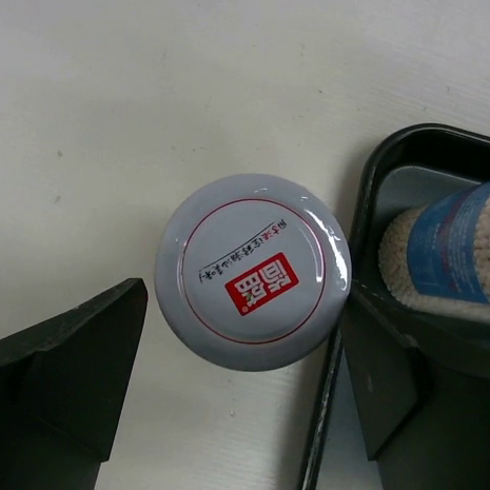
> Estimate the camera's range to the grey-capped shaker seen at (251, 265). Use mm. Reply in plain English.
The estimated depth of the grey-capped shaker seen at (251, 265) from the camera is 125 mm.
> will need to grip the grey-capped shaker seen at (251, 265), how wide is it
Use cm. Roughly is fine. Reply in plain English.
Measured across, the grey-capped shaker seen at (251, 265) comes to 6 cm.
